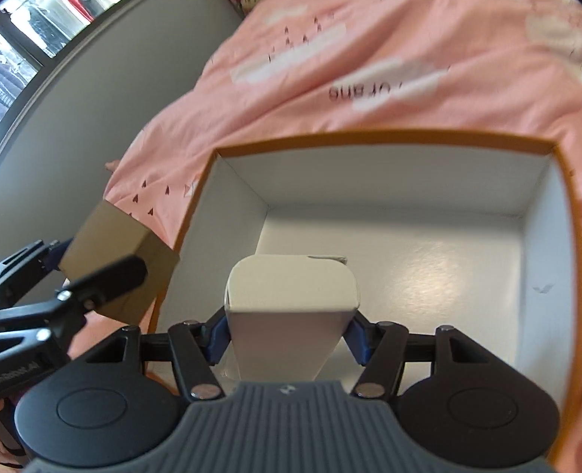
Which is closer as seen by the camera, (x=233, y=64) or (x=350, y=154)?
(x=350, y=154)

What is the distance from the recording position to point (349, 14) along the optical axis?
15.33 inches

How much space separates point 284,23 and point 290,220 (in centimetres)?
56.0

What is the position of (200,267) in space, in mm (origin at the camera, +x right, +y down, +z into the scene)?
(-83, 28, 248)

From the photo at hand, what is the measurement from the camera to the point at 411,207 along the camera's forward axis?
253 mm

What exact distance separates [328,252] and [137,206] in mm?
320

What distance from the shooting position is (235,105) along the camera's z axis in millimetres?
380

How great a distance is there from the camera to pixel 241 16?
1.493 meters

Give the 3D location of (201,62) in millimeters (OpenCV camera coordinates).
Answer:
(-535, -1049, 1383)

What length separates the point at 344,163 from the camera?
0.220 m

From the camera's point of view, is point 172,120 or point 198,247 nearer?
point 198,247

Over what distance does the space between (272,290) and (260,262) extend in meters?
0.013

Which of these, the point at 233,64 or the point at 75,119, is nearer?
the point at 233,64

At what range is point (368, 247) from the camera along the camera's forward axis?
0.876ft

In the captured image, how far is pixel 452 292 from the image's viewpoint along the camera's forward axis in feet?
0.702

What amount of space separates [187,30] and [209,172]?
1.600m

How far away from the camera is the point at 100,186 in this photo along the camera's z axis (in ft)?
3.564

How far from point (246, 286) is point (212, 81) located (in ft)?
1.658

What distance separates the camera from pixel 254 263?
107mm

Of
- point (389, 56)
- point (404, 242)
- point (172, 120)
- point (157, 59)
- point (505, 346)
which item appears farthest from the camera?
point (157, 59)

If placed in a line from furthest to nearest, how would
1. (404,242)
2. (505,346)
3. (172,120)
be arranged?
(172,120) > (404,242) > (505,346)

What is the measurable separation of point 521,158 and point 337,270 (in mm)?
165

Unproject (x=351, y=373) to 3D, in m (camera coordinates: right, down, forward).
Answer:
(0.050, 0.111, 0.204)
